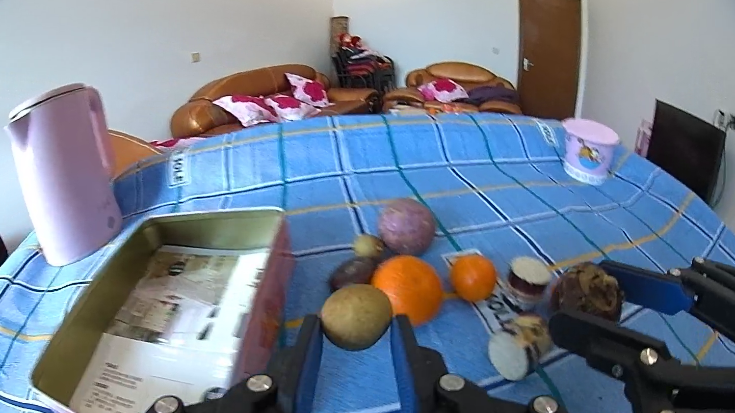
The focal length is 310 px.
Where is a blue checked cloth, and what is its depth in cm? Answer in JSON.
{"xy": [490, 173], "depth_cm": 41.1}
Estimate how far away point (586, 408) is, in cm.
13.1
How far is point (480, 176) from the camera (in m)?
0.40
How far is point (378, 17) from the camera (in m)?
3.46
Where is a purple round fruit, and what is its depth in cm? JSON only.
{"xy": [405, 222], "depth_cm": 24.2}
